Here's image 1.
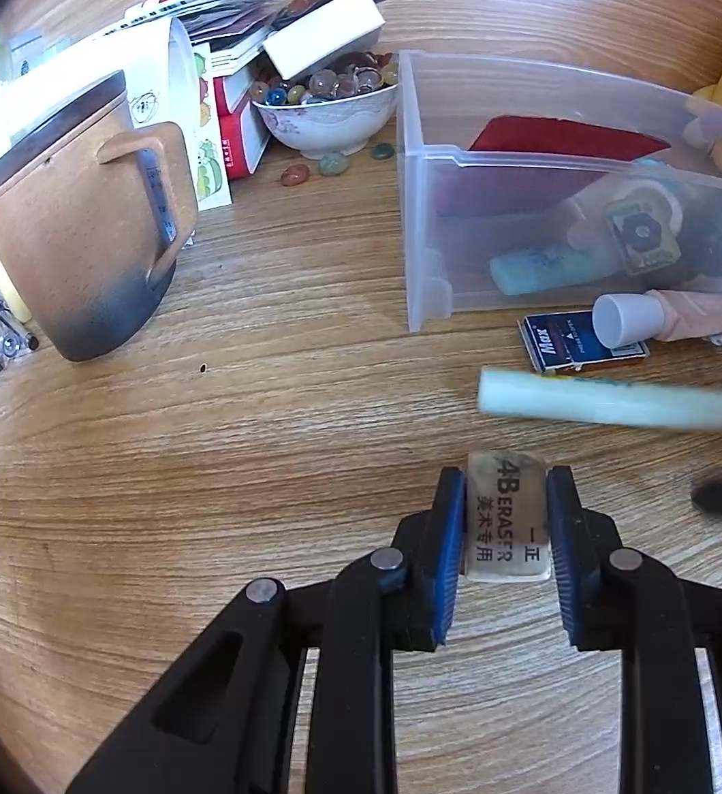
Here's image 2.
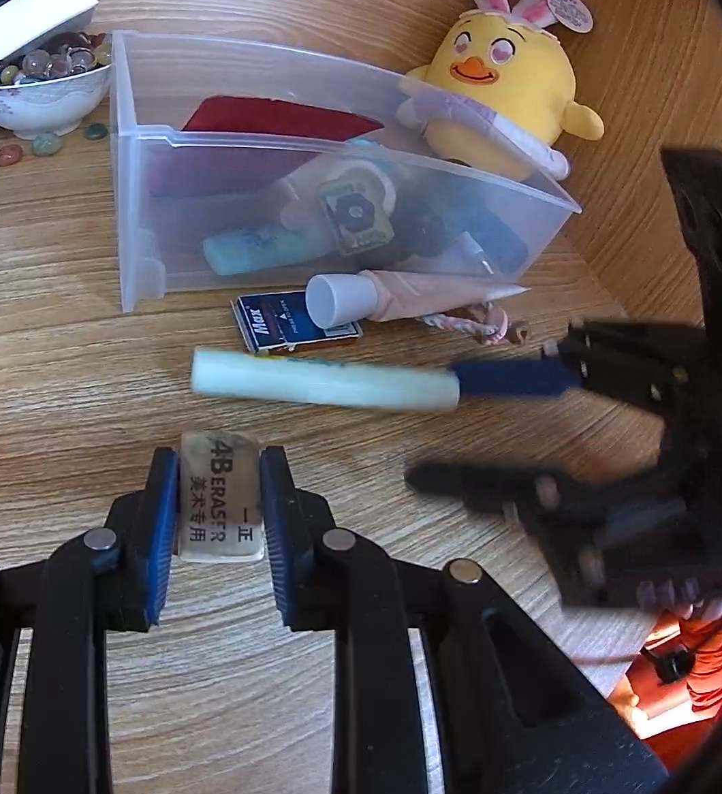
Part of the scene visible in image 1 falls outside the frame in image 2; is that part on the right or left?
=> Left.
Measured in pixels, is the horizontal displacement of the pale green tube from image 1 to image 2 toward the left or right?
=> Left.
